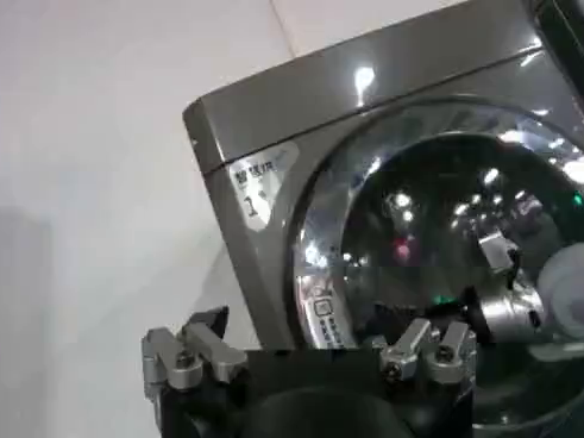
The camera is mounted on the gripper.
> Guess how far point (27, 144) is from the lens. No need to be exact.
about 153 cm
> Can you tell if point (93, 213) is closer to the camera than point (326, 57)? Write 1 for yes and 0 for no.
0
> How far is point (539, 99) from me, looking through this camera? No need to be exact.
about 71 cm
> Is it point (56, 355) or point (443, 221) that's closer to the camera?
point (443, 221)
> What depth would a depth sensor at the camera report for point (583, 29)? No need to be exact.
about 73 cm
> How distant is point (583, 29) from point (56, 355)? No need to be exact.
about 170 cm
